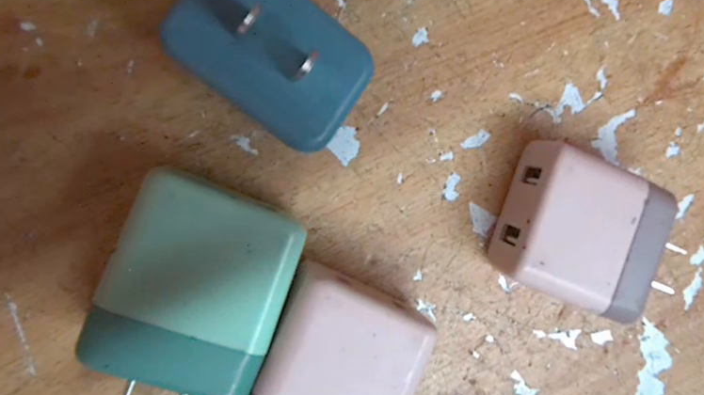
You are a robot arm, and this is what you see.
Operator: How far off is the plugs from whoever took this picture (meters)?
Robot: Around 0.18m
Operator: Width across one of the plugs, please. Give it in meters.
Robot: Around 0.05m
